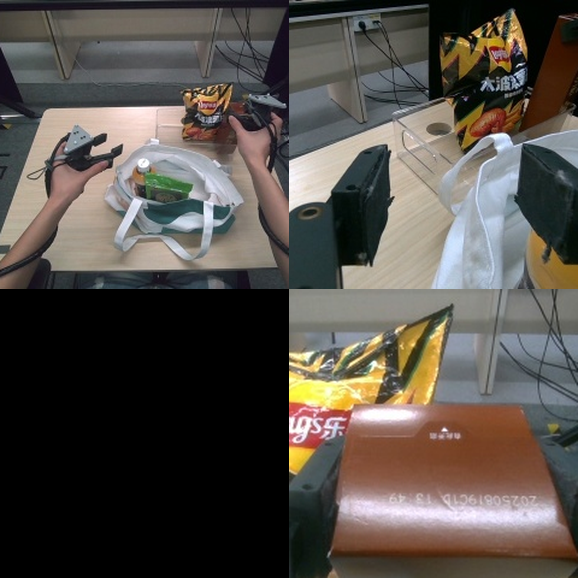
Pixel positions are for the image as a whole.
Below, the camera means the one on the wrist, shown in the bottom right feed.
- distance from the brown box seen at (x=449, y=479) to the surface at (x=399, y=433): 20 millimeters
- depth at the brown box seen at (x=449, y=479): 78 millimeters
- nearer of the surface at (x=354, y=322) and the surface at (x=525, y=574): The surface at (x=525, y=574)
